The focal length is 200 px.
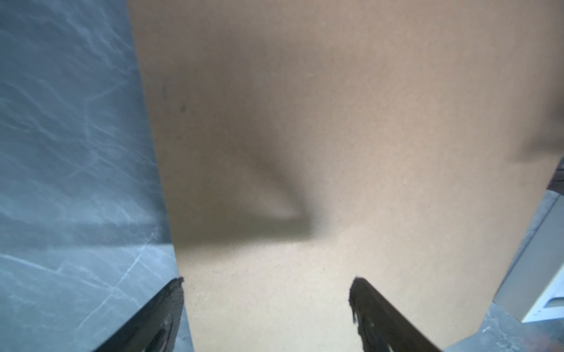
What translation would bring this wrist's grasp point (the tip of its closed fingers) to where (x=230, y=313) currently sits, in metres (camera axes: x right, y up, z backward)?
(-0.027, -0.034, -0.038)

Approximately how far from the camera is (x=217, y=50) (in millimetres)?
84

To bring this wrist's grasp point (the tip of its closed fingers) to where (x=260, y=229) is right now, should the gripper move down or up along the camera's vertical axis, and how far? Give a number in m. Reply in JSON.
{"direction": "up", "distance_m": 0.022}

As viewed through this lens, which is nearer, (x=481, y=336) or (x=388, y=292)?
(x=388, y=292)

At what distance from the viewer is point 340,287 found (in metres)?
0.145

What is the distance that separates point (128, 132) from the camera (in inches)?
3.54

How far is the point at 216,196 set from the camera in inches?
4.18

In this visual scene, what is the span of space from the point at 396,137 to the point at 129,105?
13.6 centimetres

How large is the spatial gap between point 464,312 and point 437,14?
10.49 inches

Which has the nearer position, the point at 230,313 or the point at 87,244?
the point at 87,244

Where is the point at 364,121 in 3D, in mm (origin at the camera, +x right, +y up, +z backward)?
(49, 28, -103)

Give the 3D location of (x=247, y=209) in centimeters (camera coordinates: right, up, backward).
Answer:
(-1.4, -1.6, -11.2)

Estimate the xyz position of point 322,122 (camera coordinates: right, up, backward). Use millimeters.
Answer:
(26, 27, -100)

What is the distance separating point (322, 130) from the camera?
0.101 meters

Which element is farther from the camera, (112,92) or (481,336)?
(481,336)

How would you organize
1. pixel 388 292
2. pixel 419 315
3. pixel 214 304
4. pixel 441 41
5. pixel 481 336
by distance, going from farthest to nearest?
1. pixel 481 336
2. pixel 419 315
3. pixel 388 292
4. pixel 214 304
5. pixel 441 41

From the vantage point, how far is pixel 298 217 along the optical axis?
0.394 feet

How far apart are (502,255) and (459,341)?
11.3cm

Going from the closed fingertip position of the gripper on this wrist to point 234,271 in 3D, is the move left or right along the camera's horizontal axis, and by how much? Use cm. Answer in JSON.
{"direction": "left", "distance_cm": 2.3}

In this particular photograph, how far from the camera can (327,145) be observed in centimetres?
10.5

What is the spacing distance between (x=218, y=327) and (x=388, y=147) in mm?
153

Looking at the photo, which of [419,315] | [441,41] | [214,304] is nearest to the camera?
[441,41]

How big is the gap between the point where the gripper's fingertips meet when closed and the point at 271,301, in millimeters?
51

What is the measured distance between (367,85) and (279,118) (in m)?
0.046

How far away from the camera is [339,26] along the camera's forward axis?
85mm

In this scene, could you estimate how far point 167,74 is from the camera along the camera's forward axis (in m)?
0.085

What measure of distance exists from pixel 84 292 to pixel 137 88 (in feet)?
0.356
